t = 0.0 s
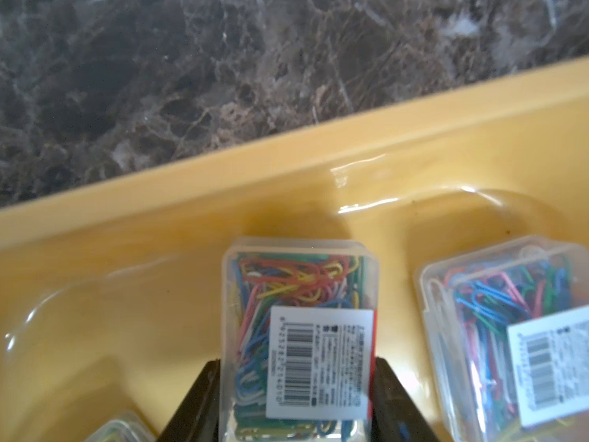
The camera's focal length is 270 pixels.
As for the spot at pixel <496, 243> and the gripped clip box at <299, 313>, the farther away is the spot at pixel <496, 243>.
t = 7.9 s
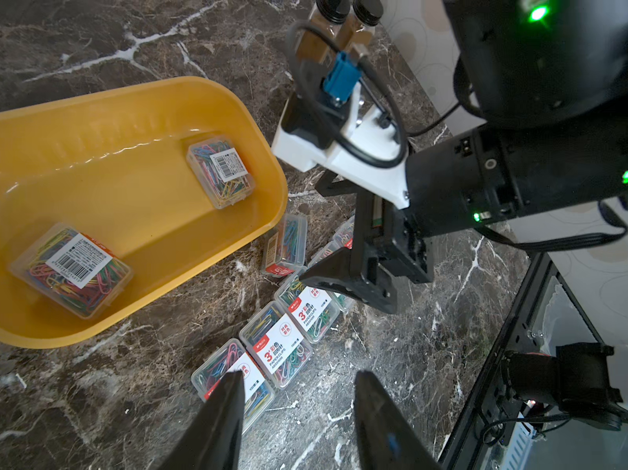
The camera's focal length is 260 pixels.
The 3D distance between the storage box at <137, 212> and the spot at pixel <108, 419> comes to 6.8in.
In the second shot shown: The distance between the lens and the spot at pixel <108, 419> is 8.2in.
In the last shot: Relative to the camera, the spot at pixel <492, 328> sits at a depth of 18.7in.
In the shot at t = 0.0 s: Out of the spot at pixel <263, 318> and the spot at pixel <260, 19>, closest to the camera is the spot at pixel <263, 318>.
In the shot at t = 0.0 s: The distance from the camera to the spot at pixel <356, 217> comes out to 4.1in.
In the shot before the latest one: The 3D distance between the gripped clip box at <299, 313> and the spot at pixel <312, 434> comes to 1.3in.
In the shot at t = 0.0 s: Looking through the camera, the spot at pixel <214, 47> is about 4.1in away.
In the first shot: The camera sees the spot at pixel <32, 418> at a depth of 4.1in.
